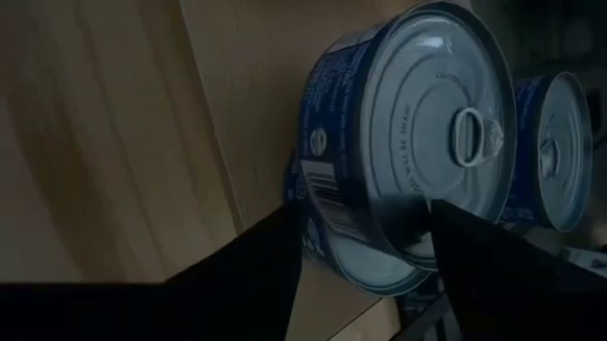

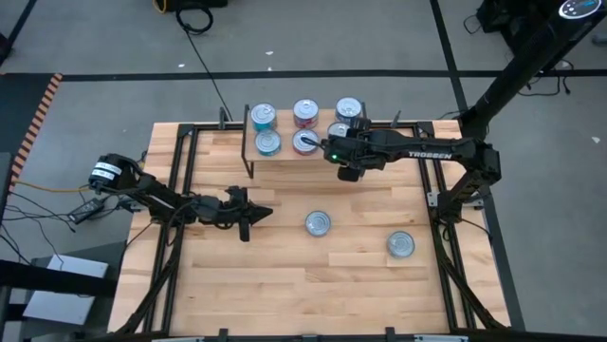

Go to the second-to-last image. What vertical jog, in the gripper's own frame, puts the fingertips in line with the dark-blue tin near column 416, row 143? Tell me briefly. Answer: Just 2.3cm up.
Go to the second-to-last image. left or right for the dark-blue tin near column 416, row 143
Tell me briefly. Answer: From what I can see, right.
